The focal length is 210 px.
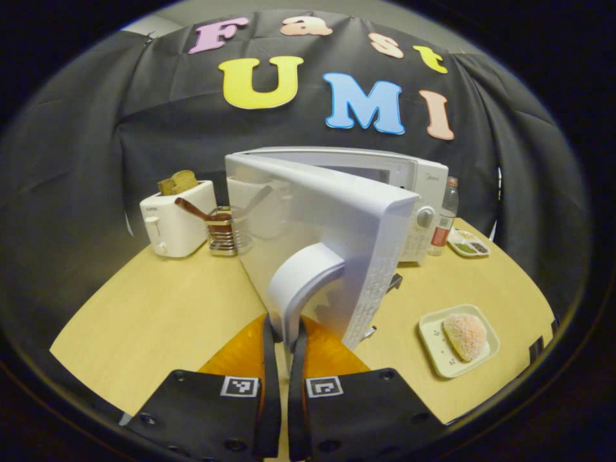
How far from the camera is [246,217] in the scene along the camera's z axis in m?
0.280

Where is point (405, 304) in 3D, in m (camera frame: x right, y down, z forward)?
(0.191, 0.157, 0.339)

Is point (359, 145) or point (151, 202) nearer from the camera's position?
point (151, 202)

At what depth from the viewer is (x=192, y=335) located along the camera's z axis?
0.243m

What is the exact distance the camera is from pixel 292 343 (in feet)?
0.355

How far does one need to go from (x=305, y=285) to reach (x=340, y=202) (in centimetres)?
5.1

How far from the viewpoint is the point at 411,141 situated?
2.593 ft

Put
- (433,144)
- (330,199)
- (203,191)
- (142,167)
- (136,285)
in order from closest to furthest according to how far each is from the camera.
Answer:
(330,199)
(136,285)
(203,191)
(142,167)
(433,144)

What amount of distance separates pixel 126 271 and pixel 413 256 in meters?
0.716

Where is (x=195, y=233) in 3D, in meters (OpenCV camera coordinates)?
(-0.289, 0.008, 0.470)

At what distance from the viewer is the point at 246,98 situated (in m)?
0.633

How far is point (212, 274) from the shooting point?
39.9 cm

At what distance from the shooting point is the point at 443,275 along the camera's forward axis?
415 millimetres

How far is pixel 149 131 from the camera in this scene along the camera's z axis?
0.561 metres

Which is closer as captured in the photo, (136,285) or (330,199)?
(330,199)

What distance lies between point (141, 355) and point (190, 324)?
0.116 meters

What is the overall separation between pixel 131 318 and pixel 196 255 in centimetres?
25.7
